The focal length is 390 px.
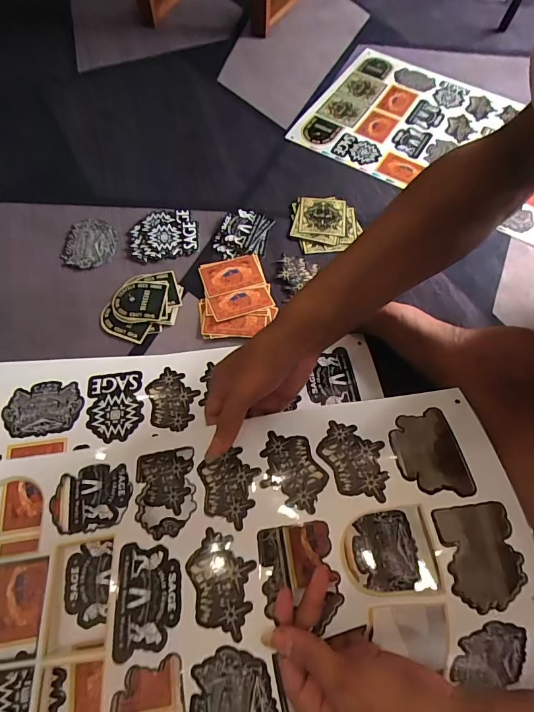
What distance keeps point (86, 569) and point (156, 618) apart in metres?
0.090

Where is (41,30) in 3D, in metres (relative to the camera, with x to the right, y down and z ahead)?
(-0.384, -0.554, 0.659)

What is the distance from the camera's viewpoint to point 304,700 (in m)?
0.253

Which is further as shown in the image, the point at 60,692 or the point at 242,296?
the point at 242,296

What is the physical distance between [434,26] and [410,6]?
8.8cm

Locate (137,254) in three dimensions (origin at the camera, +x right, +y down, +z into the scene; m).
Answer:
(-0.179, -0.140, 0.534)

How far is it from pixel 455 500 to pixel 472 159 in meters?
0.285

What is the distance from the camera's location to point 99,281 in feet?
1.660

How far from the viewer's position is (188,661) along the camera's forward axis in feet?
0.917

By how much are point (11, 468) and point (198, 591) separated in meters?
0.220

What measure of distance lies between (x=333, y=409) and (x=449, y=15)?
2.952 ft

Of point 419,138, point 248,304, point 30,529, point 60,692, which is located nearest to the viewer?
point 60,692

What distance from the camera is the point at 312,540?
36.2 cm

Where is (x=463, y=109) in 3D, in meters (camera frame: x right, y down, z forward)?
(0.344, -0.431, 0.677)

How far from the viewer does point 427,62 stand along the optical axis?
2.440 feet

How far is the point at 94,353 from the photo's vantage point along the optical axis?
1.514ft

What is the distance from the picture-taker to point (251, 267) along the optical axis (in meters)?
0.527

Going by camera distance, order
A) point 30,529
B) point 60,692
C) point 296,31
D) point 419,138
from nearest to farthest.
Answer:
point 60,692
point 30,529
point 419,138
point 296,31

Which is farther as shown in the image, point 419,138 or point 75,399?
point 419,138

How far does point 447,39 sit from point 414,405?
0.806 metres

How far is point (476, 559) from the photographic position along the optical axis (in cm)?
38.9

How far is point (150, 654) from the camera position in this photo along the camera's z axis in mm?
288

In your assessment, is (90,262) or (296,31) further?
(296,31)
